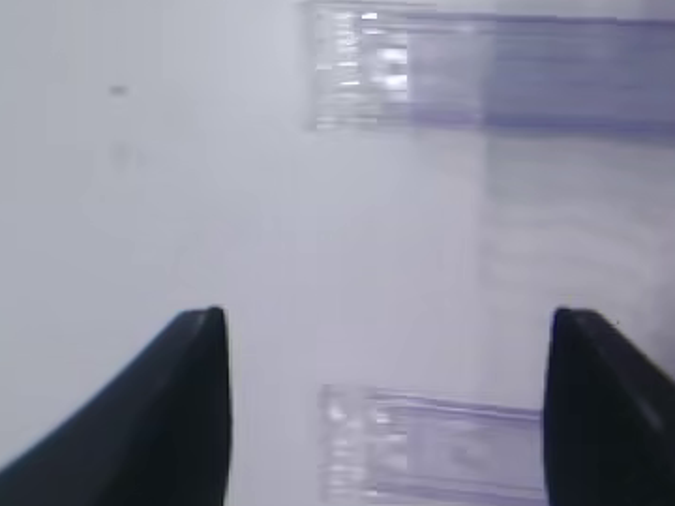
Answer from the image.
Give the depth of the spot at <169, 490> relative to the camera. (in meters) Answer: Approx. 0.098 m
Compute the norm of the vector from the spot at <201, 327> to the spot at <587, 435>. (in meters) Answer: Approx. 0.045 m
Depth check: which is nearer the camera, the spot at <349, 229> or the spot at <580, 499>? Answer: The spot at <580, 499>
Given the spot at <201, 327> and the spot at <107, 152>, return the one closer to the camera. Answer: The spot at <201, 327>
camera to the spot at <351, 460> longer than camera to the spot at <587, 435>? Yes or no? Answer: Yes
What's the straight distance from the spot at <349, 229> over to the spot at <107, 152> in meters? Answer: Approx. 0.082 m
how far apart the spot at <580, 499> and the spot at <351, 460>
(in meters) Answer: Approx. 0.219 m
